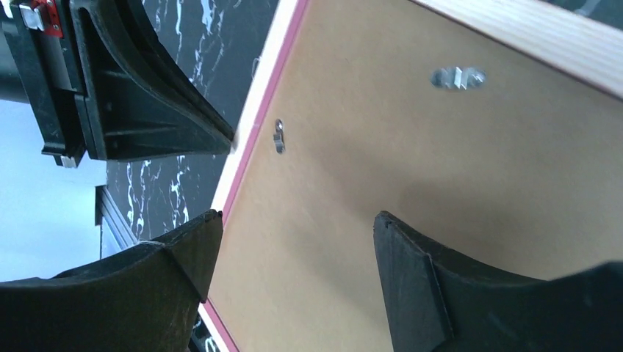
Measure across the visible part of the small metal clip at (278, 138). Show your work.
True size ≈ 2.3 cm
Edge pixels: (276, 120), (280, 153)
Size in pixels = √((280 − 276)² + (153 − 120)²) = 33 px
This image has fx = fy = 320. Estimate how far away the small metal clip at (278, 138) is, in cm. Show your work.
Distance = focal length × true size ÷ size in pixels = 320 × 2.3 ÷ 33 = 22.3 cm
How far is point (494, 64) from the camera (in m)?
0.130
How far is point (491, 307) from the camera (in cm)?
5.4
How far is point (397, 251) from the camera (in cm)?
10.9
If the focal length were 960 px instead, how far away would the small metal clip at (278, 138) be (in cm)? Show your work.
Distance = focal length × true size ÷ size in pixels = 960 × 2.3 ÷ 33 = 66.9 cm
